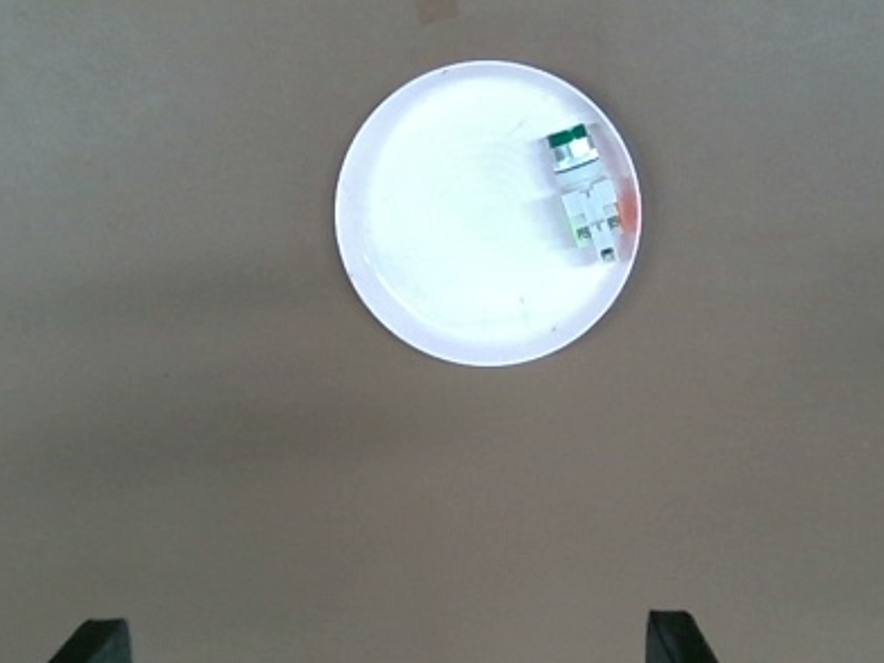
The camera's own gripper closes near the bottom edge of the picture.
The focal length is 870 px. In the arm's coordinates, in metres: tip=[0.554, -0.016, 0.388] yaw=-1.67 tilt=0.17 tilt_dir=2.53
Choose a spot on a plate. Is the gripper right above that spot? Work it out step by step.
Plate: at (459, 250)
Going straight down, the gripper lands at: (484, 259)
Gap right in the image ≈ -0.016 m
Gap up in the image ≈ 0.005 m
Image right, in the arm's axes = (cos(yaw), sin(yaw)) = (cos(-1.67), sin(-1.67)) = (-0.099, -0.995)
Image up, in the arm's axes = (-sin(yaw), cos(yaw)) = (0.995, -0.099)
Move = gap right × image right + gap up × image up = -0.016 × (-0.099, -0.995) + 0.005 × (0.995, -0.099) = (0.007, 0.015) m
New position = tip + move = (0.554, -0.016) + (0.007, 0.015) = (0.561, -0.001) m
Length of the move = √(0.007² + 0.015²) = 0.017 m
Lined up (within 0.02 m)? 0.017 < 0.02, so yes
